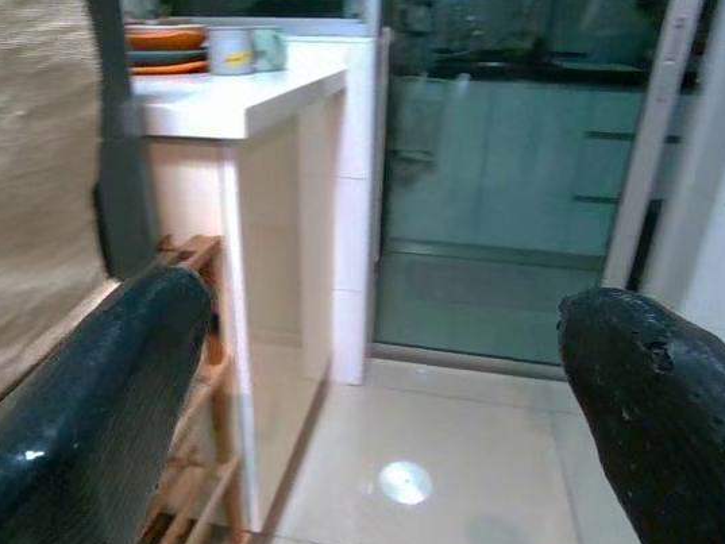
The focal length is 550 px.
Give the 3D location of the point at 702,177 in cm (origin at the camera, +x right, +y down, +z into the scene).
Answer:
(67.1, -18.7, 109.0)

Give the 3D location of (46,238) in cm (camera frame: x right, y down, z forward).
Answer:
(-23.2, -2.5, 38.8)

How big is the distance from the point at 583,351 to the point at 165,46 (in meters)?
0.98

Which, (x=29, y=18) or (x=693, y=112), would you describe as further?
(x=693, y=112)

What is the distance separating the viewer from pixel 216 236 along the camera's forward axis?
67.4 centimetres

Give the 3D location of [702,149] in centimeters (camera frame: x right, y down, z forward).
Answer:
(67.4, -24.4, 109.2)

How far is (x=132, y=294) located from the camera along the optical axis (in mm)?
78

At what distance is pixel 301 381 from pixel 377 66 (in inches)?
24.92

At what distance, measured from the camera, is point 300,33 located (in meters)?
1.04

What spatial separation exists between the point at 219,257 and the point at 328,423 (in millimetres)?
693

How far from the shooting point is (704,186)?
1.08 meters

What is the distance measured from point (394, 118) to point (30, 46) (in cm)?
100.5

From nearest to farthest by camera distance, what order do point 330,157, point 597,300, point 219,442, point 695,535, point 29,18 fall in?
point 695,535
point 597,300
point 29,18
point 219,442
point 330,157

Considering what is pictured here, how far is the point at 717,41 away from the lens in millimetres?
1051

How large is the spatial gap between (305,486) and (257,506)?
9.67 inches

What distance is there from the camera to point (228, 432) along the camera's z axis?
79.2 centimetres

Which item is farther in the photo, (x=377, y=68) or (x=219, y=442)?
(x=377, y=68)

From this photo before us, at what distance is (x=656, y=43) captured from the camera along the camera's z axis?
112.3cm

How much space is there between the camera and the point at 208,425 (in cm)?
77.1

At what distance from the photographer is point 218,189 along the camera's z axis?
0.65 m

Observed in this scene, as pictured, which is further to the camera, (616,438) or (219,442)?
(219,442)

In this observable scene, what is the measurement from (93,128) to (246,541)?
2.391ft

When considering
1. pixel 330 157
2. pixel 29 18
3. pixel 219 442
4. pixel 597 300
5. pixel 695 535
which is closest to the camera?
pixel 695 535
